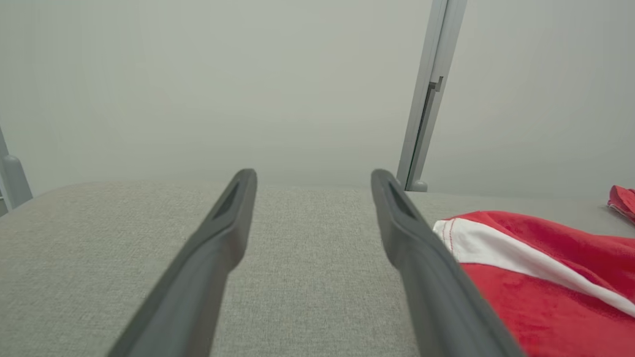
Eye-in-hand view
I need to know which of point (211, 275) and point (277, 69) is farther from the camera.
Answer:
Point (277, 69).
What distance is point (396, 203) from the camera at?
Answer:
0.089 metres.
Judging from the image, how far is point (211, 275) from point (599, 328)?
Answer:
0.257 metres.
How far is point (573, 167) beyond point (317, 52) as seen from the camera?
Answer:
0.124 metres.
Okay, point (599, 328) versus point (402, 168): which one's closer to the camera?
Answer:
Point (599, 328).
